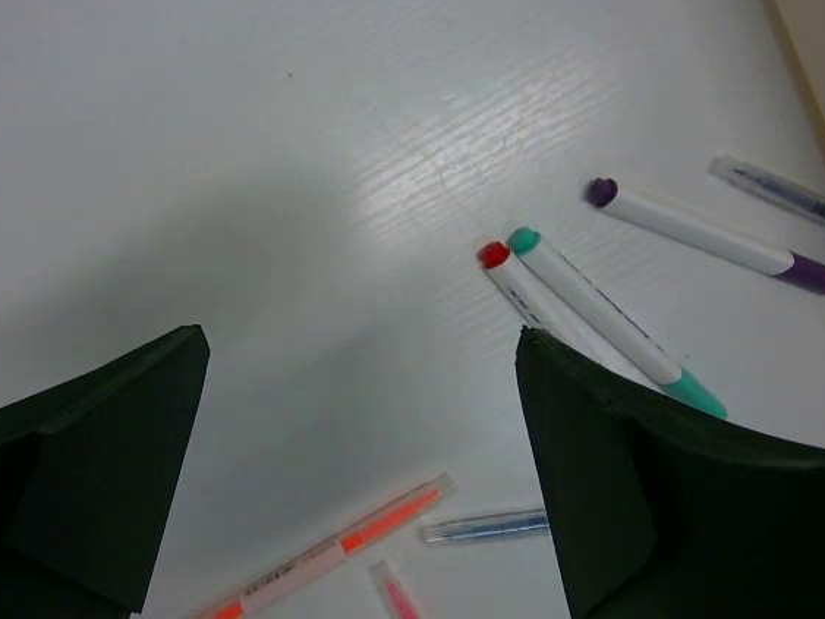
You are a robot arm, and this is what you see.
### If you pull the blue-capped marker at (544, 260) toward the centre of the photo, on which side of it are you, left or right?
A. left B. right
A. left

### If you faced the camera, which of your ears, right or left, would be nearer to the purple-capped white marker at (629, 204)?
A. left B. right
A. left

